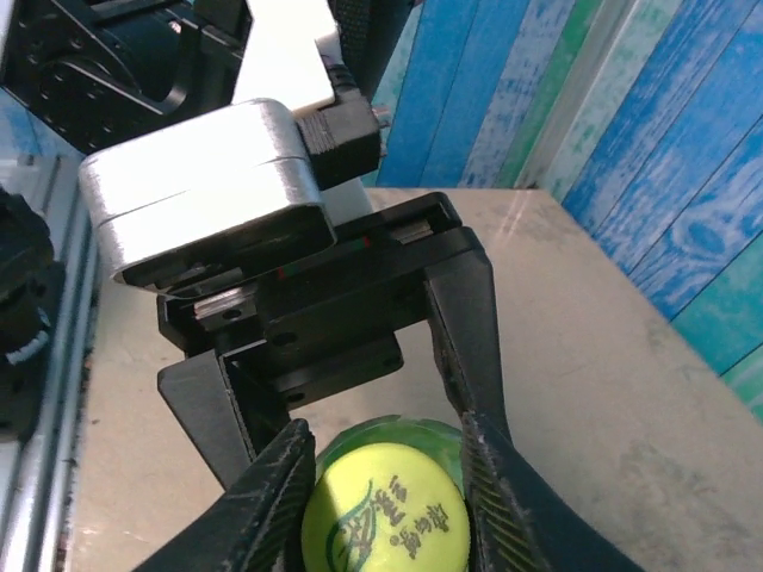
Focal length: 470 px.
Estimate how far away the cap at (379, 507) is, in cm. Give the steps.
True span ≈ 2.8 cm
Opposite edges: (306, 507), (465, 507)
Span in the image = 465 - 306 = 159 px
Depth = focal length · true span / span in the image = 470 · 2.8 / 159 = 8.3 cm
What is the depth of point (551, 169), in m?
0.87
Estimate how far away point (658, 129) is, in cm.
67.2
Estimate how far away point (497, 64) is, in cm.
72.0
